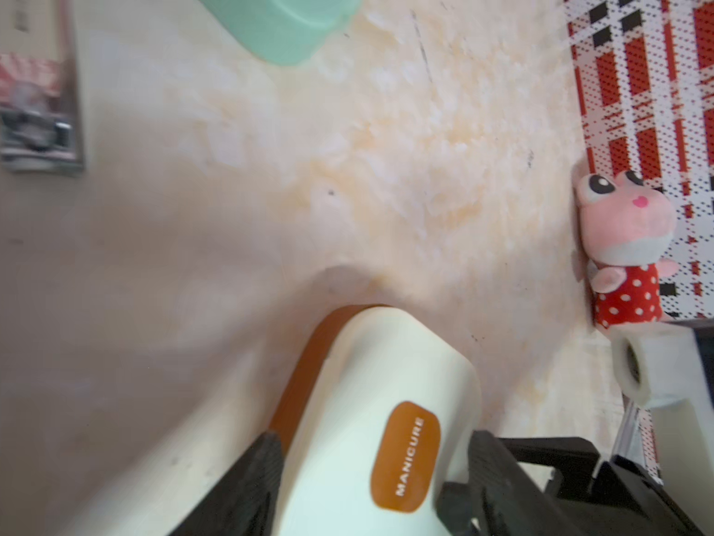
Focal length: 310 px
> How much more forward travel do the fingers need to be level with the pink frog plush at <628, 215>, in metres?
0.267 metres along the approach axis.
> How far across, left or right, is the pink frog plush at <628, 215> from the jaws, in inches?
Maybe 11.0 inches to the right.
